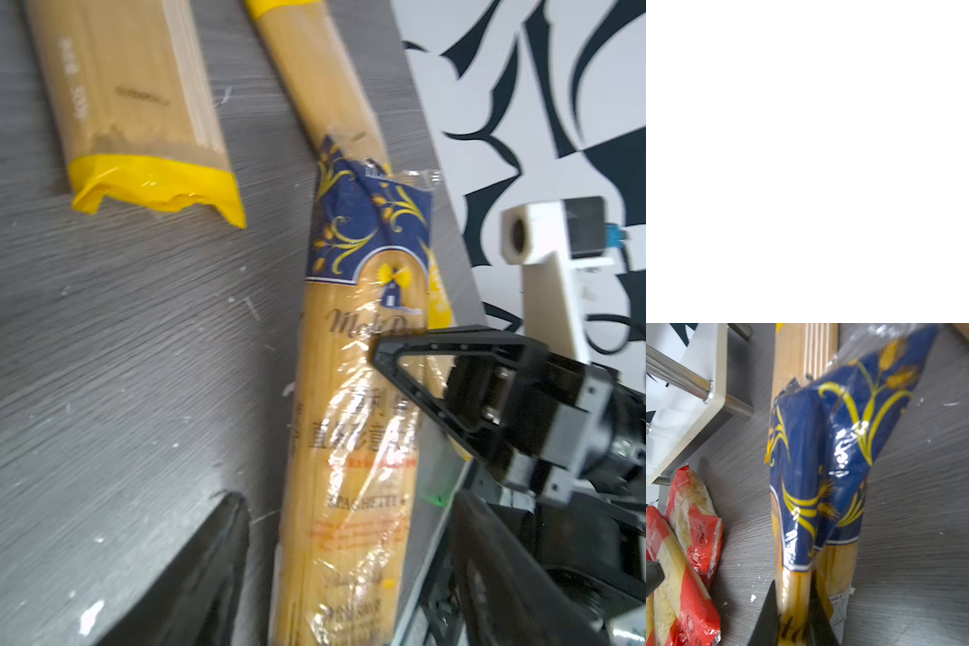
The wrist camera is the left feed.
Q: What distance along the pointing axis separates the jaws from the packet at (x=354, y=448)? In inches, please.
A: 3.2 in more.
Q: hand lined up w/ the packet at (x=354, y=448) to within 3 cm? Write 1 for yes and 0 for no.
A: 0
